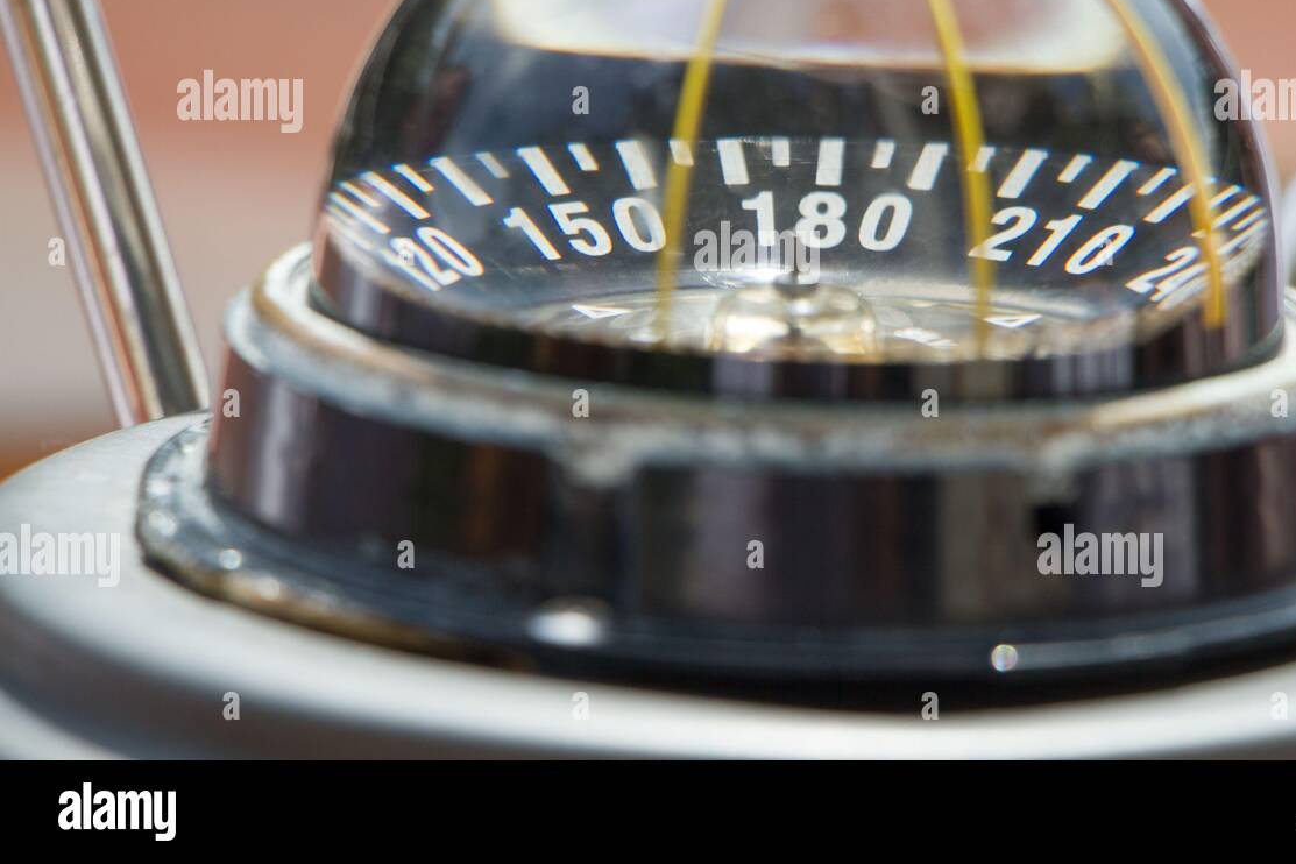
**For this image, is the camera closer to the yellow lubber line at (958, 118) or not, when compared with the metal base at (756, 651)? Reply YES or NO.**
NO

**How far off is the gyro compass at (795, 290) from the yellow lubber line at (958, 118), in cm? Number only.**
2.8

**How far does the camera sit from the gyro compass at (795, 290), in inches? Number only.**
15.0

